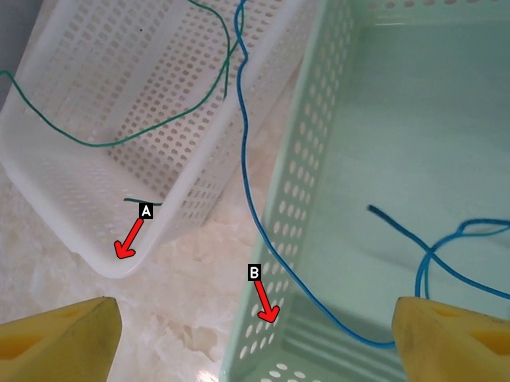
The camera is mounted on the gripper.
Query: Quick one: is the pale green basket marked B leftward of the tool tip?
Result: Nope
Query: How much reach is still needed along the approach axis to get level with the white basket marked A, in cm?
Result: 12.0
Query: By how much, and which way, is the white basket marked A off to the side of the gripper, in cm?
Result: left: 10.0
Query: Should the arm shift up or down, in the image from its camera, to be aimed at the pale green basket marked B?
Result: down
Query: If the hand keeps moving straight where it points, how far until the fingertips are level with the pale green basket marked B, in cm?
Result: 11.2
